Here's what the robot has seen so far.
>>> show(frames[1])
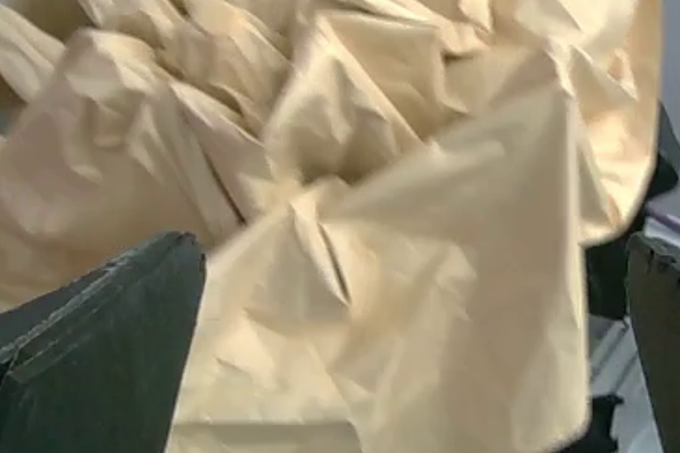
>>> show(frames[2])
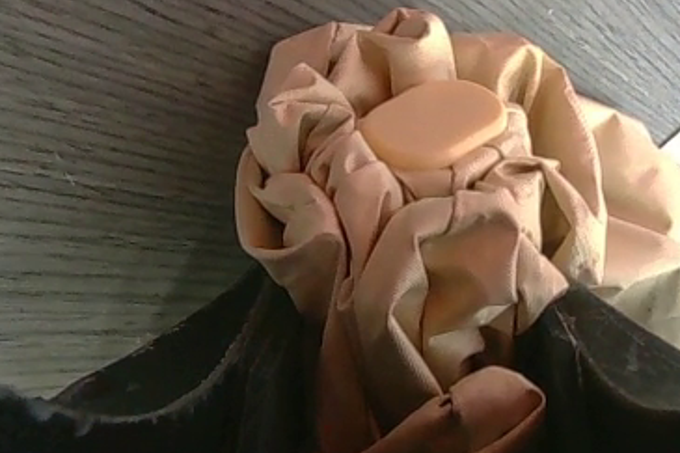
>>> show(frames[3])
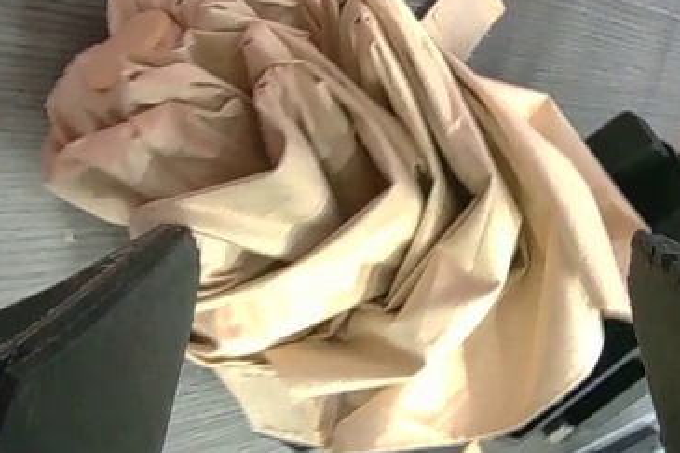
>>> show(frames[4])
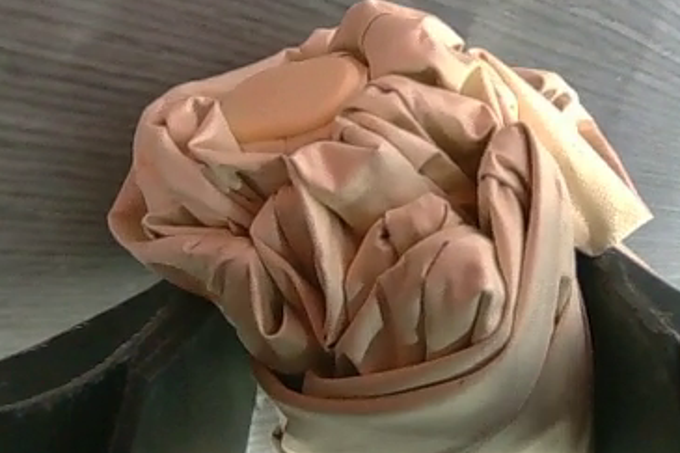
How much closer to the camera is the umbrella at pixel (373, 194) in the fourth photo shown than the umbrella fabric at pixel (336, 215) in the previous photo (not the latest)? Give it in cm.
5.4 cm

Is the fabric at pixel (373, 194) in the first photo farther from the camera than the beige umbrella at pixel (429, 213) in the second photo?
Yes

